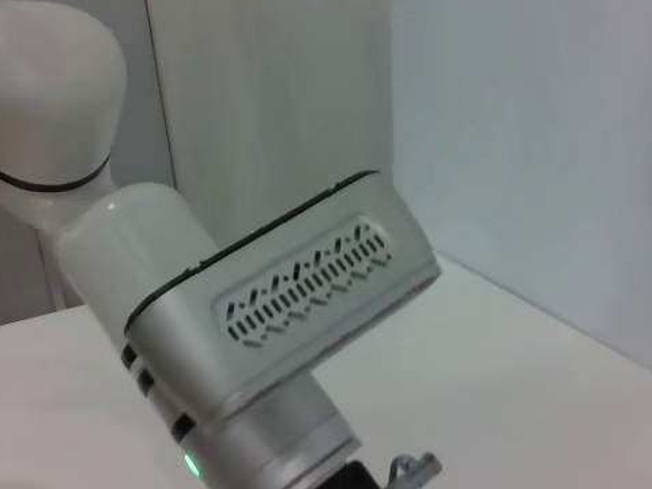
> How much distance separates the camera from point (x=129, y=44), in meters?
1.980 meters
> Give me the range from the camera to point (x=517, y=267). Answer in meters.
0.729 meters
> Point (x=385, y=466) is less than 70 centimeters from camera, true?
yep
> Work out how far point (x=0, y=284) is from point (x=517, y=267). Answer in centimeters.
149.3 centimeters
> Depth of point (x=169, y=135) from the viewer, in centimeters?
210.8 centimeters
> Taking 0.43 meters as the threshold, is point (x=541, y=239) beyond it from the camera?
yep
